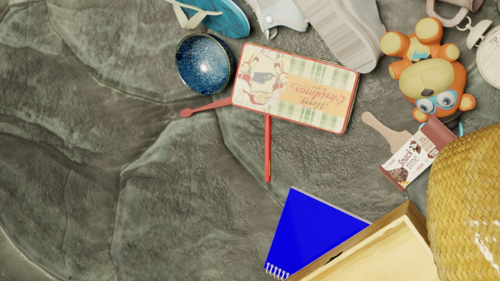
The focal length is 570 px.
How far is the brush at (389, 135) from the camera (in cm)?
93.6
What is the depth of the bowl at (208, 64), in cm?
103.0
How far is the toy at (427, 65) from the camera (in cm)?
86.9
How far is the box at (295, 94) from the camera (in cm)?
96.2
